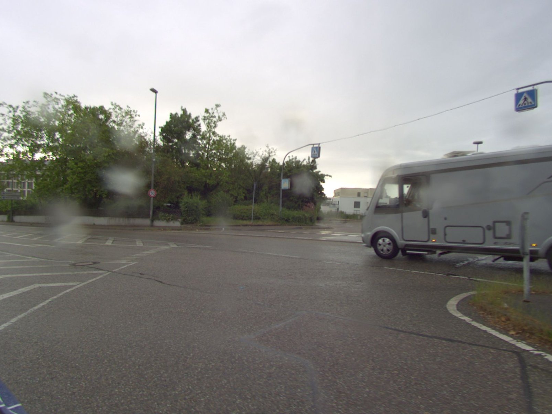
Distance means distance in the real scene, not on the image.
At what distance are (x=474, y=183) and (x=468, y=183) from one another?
5.8 inches

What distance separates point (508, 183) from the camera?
7659 mm

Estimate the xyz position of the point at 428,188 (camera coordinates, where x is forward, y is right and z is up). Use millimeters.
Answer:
(8788, 3788, 460)

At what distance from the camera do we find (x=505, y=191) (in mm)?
7687

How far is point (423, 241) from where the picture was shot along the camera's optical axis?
886 centimetres

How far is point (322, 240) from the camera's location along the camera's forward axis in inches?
573

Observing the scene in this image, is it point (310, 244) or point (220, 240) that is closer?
point (310, 244)

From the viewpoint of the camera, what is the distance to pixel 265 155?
99.2 ft

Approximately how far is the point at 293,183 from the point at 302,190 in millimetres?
1497

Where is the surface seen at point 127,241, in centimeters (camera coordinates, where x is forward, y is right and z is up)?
(1632, -720, -162)

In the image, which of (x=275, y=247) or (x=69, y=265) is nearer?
(x=69, y=265)

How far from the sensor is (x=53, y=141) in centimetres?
3756

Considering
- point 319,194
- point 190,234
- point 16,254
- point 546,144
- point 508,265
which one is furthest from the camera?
point 319,194

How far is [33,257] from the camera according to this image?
421 inches

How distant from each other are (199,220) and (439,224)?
1976 centimetres

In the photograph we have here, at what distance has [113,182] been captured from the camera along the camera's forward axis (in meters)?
33.2

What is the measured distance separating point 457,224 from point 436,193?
855 mm

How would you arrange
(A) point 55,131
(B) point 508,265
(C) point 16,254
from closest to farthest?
(B) point 508,265
(C) point 16,254
(A) point 55,131

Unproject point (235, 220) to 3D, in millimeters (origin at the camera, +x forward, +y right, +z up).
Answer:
(27044, -3233, -1018)

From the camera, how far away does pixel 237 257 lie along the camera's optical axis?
1005cm

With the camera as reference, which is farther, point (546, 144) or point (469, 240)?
point (469, 240)

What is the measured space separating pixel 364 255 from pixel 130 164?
2398 cm

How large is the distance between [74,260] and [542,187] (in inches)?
462
